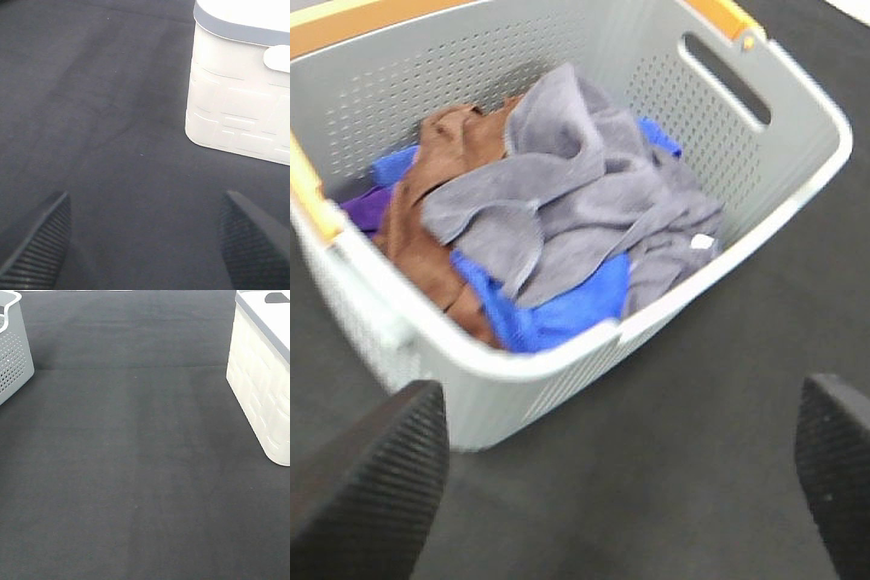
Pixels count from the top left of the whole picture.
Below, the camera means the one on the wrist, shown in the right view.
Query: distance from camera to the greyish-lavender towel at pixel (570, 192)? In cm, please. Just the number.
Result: 47.0
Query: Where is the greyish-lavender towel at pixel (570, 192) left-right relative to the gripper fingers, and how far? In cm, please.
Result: 3.5 to the left
